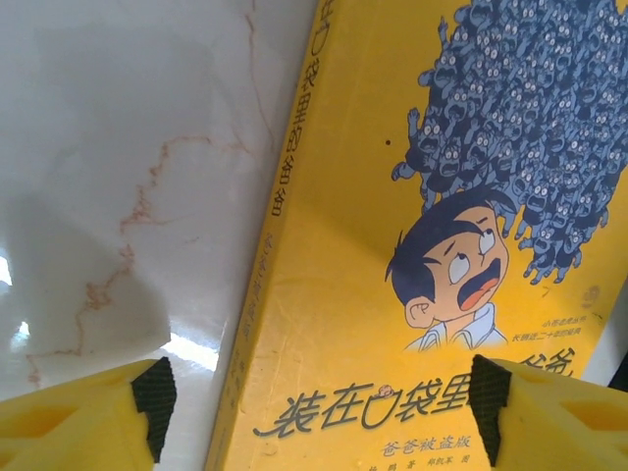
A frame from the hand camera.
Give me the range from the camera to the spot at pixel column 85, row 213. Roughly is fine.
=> About 9 cm.
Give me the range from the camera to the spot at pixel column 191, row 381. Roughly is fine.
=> About 11 cm.
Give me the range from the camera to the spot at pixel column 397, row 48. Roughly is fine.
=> About 9 cm.
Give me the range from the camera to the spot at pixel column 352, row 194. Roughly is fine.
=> About 10 cm.
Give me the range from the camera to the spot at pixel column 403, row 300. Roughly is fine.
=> About 12 cm.
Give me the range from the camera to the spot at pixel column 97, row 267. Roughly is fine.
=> About 9 cm.
